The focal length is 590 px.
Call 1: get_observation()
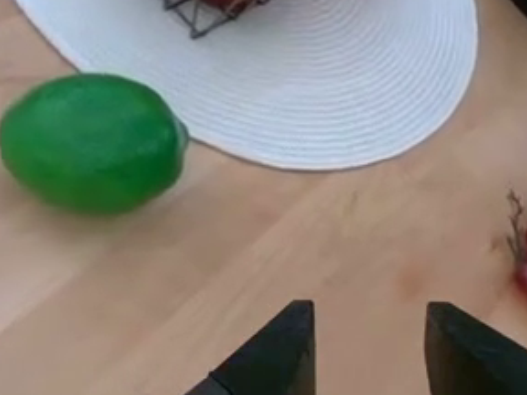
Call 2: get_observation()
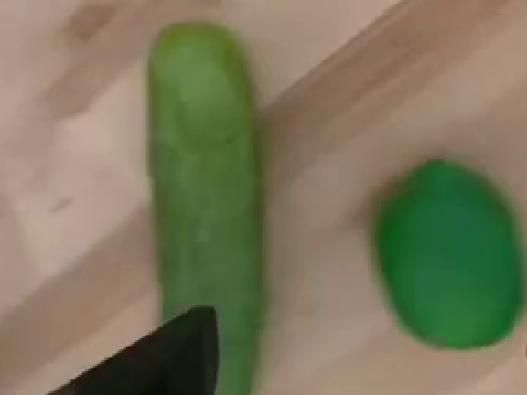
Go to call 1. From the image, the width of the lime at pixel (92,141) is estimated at 0.083 m.
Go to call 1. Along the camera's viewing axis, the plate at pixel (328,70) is 0.411 m out.
